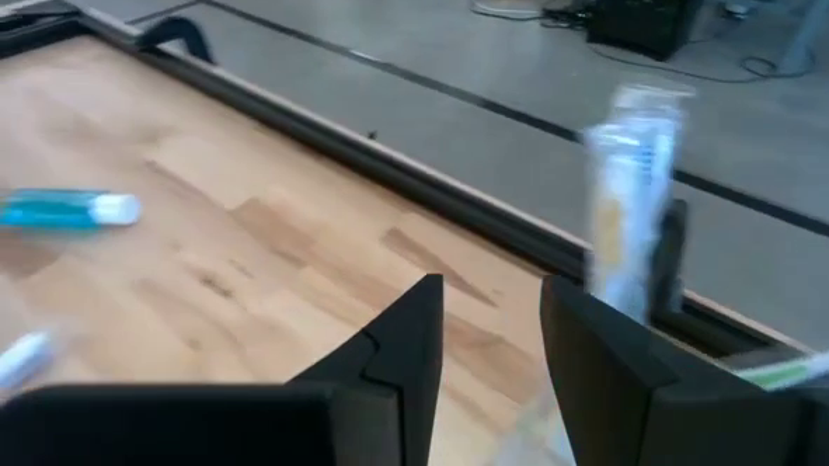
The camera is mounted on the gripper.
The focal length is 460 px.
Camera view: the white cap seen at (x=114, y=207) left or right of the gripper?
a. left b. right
a.
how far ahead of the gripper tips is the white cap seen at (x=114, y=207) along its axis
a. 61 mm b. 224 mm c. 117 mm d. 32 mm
b.
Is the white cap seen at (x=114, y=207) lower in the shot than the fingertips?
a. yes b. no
b.
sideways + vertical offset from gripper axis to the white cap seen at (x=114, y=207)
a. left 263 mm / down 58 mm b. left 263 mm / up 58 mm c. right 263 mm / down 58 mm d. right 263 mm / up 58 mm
a.
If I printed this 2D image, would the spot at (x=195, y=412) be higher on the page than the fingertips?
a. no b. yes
a.
